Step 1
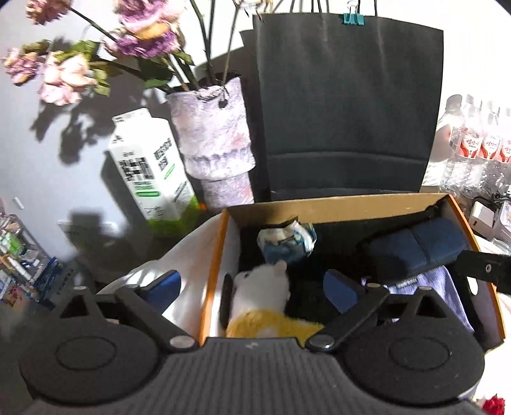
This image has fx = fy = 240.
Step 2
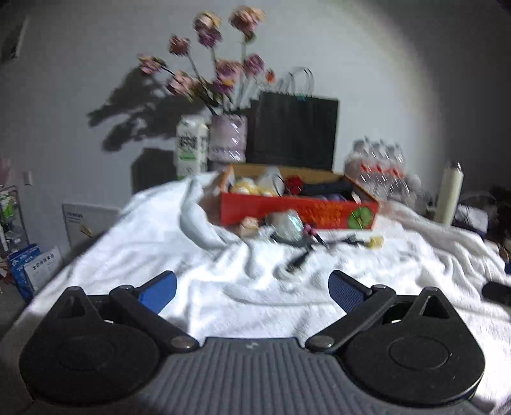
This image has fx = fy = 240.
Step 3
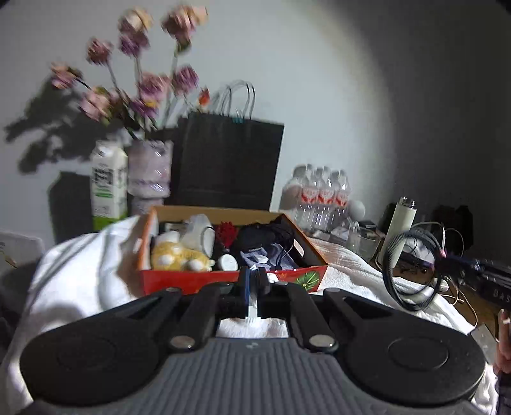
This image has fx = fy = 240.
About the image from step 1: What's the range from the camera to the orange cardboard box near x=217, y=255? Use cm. 26.0
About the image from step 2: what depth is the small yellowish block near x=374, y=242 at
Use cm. 40.7
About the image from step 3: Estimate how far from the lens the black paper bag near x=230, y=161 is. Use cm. 60.6
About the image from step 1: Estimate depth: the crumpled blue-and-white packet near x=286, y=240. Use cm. 28.6
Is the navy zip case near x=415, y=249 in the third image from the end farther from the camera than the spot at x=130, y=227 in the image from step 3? Nope
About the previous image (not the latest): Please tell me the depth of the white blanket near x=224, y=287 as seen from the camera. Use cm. 28.1
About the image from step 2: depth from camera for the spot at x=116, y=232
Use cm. 36.7
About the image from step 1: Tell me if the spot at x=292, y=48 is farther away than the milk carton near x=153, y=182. Nope
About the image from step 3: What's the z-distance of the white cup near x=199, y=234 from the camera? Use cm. 43.9
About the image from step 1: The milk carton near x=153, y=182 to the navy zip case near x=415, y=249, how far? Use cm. 36.6
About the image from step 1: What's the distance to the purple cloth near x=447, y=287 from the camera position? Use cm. 20.5
